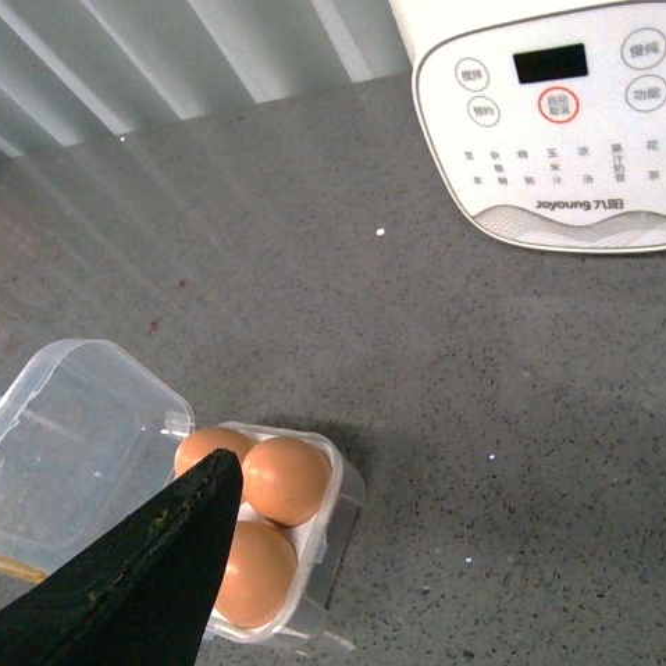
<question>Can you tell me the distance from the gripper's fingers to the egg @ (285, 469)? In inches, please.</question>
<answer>approx. 6.9 in</answer>
